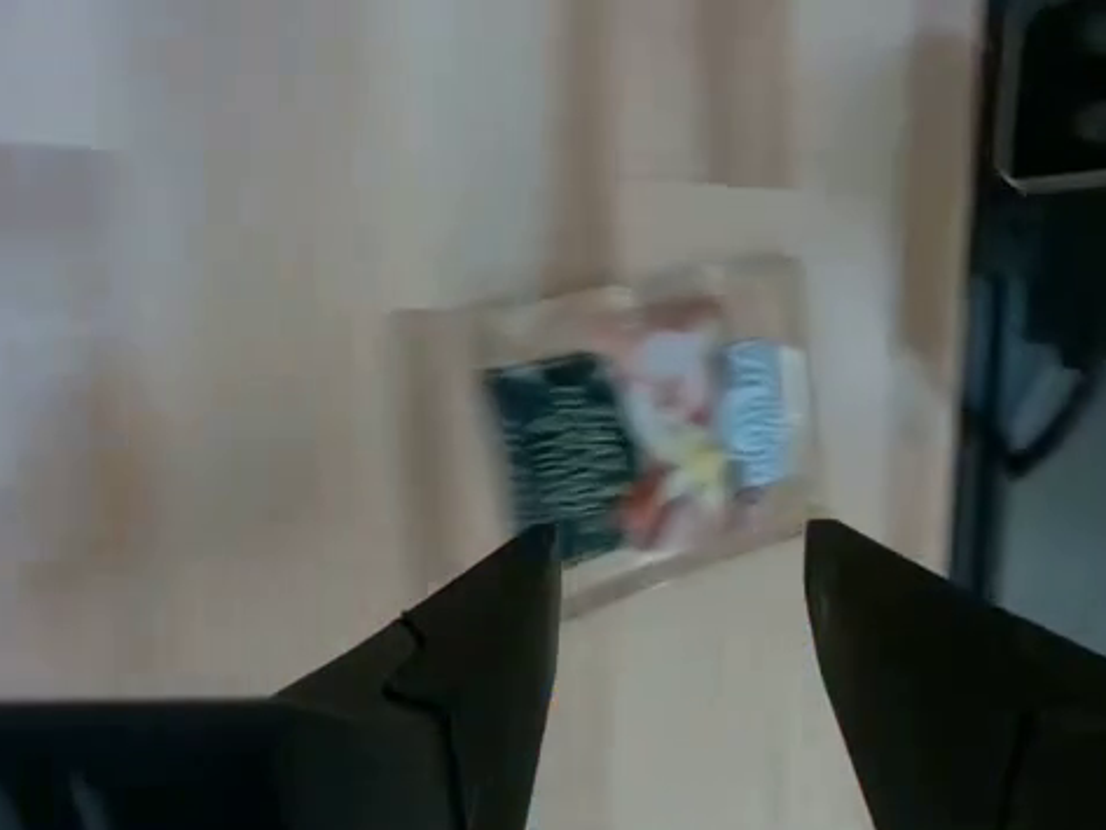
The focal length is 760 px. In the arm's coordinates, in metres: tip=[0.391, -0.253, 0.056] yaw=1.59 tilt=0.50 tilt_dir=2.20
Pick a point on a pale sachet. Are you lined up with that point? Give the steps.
Pale sachet: pixel (644, 438)
Spot straight below the gripper: (561, 503)
Gap right in the image ≈ 0.018 m
Gap up in the image ≈ 0.014 m
Image right, in the arm's axes = (cos(yaw), sin(yaw)) = (cos(1.59), sin(1.59)) = (-0.019, 1.000)
Image up, in the arm's axes = (-sin(yaw), cos(yaw)) = (-1.000, -0.019)
Move = gap right * image right + gap up * image up = 0.018 * (-0.019, 1.000) + 0.014 * (-1.000, -0.019) = (-0.014, 0.018) m
New position = tip + move = (0.391, -0.253) + (-0.014, 0.018) = (0.377, -0.235) m
Distance to move = sqrt((-0.014)^2 + 0.018^2) = 0.023 m
Lined up (within 0.02 m)? 0.023 >= 0.02, so no
